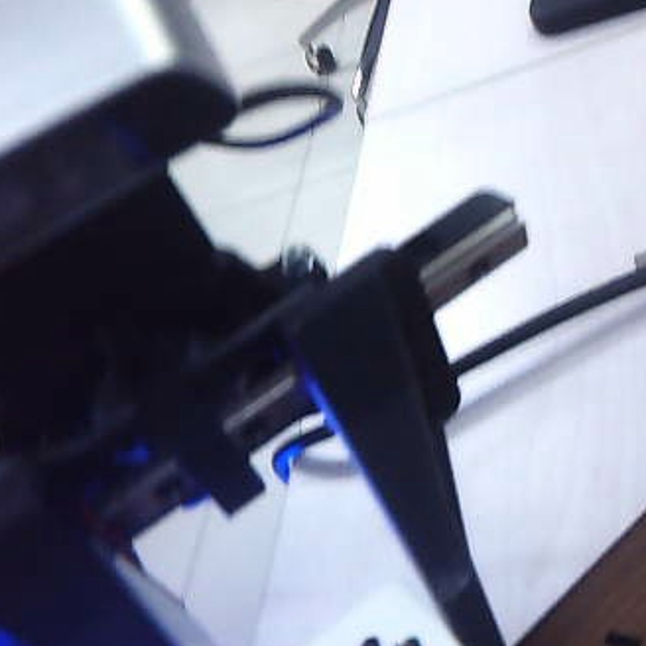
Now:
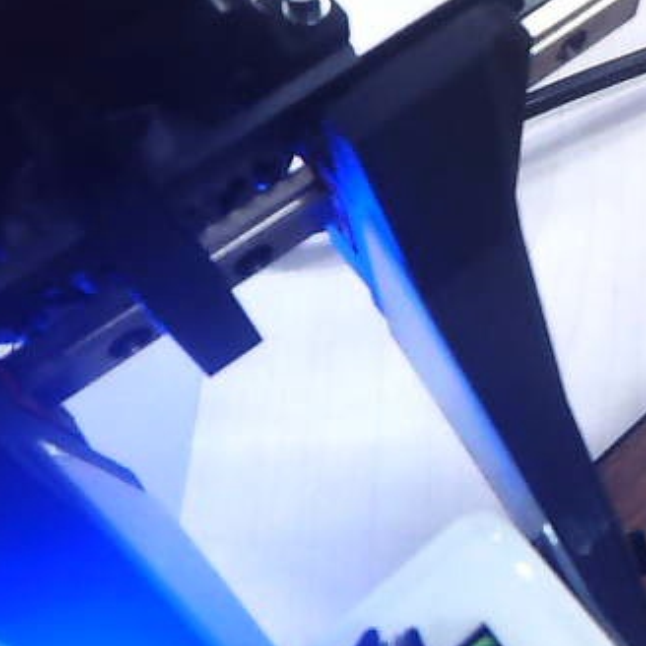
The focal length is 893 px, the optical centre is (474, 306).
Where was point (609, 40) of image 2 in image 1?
[596, 274]
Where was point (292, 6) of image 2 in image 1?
moved
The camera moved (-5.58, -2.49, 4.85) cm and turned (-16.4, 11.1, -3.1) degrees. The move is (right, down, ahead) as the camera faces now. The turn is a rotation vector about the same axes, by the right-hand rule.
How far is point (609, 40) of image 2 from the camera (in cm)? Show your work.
In image 1: (596, 274)
Lens distortion: small
Without the rotation = (596, 274) rotated by (16.4, -11.1, 3.1) degrees = (432, 11)
Disparity in x = 432 - 609 = -177 px
Pixels from centre = 432 - 474 = -42 px
Depth = (focal length · move right - pixels from centre · move ahead) / disparity = (893 · (-5.58) - (-42) · 4.85) / (-177) = (-4982.94 - (-203.7)) / (-177) = -4779.24 / (-177) = 27.0 cm
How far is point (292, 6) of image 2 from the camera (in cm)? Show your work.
In image 1: it moved, so can't triangulate
Depth ≈ 11.6 cm
